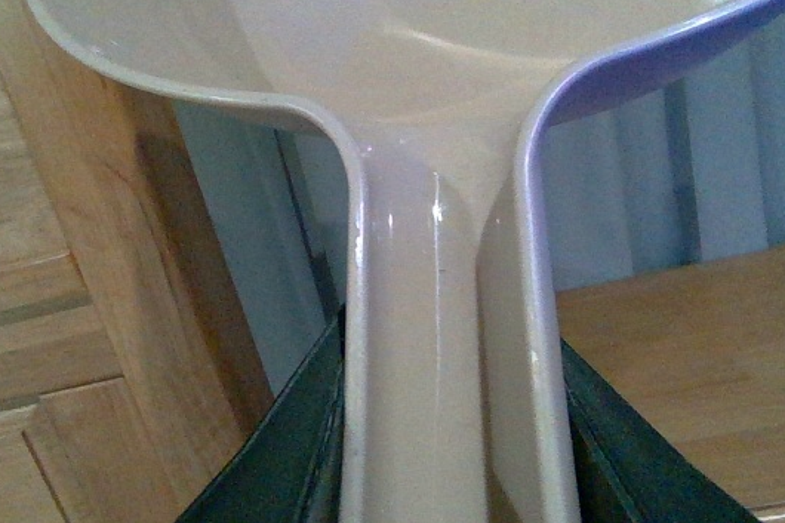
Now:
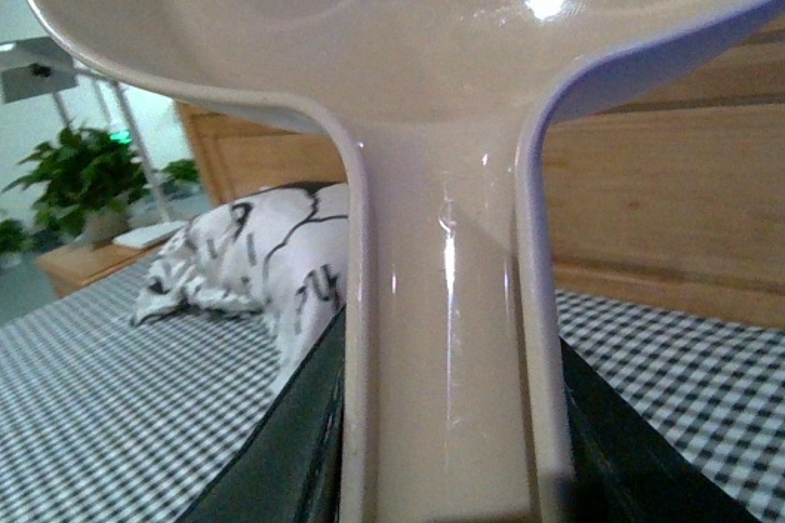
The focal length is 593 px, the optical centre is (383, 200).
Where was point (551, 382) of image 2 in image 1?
on the gripper
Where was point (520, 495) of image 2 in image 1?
moved
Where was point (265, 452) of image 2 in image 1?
on the gripper
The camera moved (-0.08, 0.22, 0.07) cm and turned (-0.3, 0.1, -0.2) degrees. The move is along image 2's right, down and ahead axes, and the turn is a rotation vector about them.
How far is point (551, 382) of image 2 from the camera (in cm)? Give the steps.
Same point in image 1: it moves with the camera, so can't triangulate
Depth by eye ≈ 7.2 cm
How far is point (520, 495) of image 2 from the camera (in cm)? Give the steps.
Same point in image 1: it moved, so can't triangulate
Depth by eye ≈ 7.4 cm
